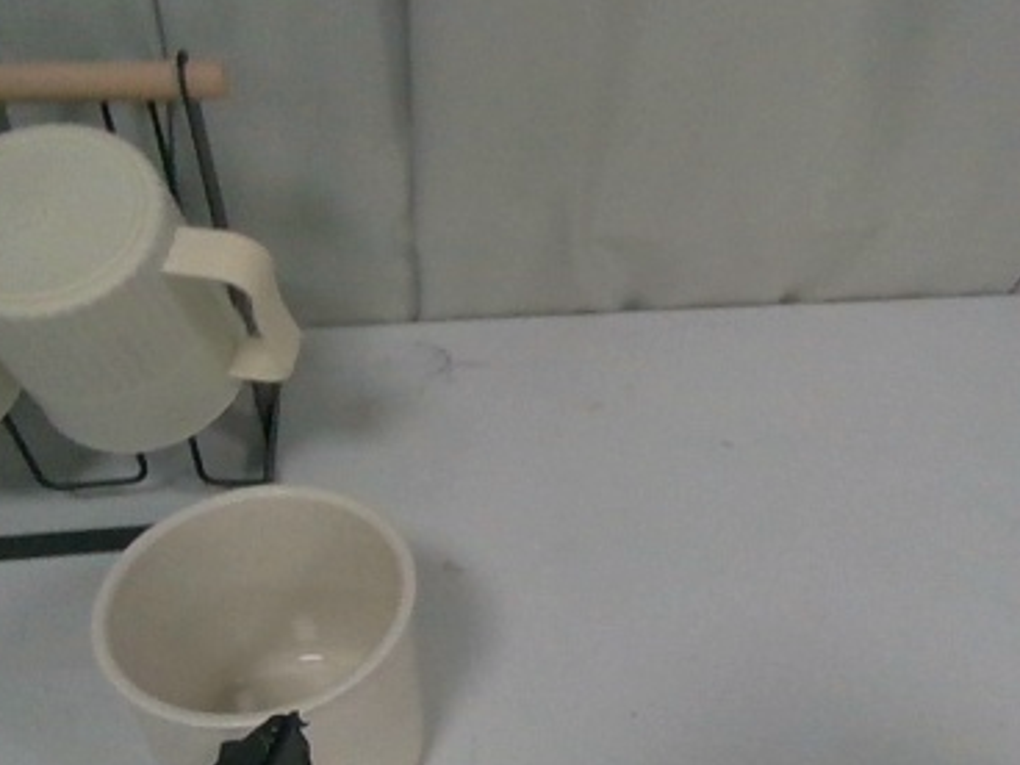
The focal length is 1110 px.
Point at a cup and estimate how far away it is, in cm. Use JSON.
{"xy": [267, 641], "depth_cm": 41.4}
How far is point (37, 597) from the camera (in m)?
0.44
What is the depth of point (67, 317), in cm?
33.6
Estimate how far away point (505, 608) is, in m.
0.45
